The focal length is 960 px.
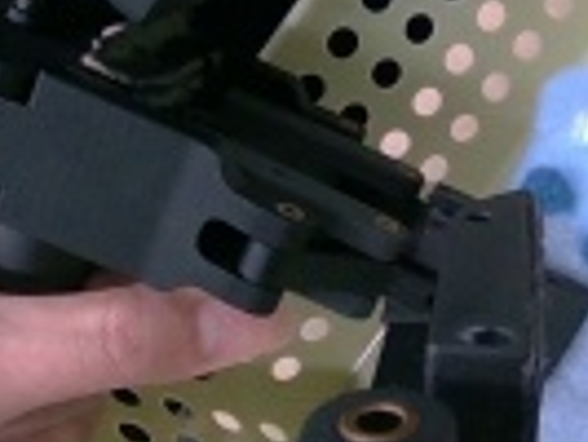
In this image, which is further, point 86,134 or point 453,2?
point 453,2

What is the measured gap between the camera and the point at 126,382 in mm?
193

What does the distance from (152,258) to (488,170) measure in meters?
0.138

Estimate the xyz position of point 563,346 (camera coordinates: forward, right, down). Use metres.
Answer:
(0.193, 0.055, 0.026)

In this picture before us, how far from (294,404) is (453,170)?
85mm

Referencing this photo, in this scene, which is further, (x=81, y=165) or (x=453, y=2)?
(x=453, y=2)

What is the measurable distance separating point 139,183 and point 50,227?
18 millimetres

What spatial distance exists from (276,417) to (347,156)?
4.01 inches

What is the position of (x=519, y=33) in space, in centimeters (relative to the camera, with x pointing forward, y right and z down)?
(26.8, 6.4, -5.4)

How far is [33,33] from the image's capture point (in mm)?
192

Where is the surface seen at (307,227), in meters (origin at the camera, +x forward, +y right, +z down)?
(0.175, 0.003, 0.001)

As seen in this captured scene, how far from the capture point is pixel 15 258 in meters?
0.204

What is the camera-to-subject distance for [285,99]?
23.6cm

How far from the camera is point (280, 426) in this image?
29.1 centimetres

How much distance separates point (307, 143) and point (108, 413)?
92 mm

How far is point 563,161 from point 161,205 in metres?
0.101

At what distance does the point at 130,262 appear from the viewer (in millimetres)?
182

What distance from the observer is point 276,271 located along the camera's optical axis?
176 millimetres

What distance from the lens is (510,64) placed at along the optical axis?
273mm

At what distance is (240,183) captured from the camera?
0.577 feet
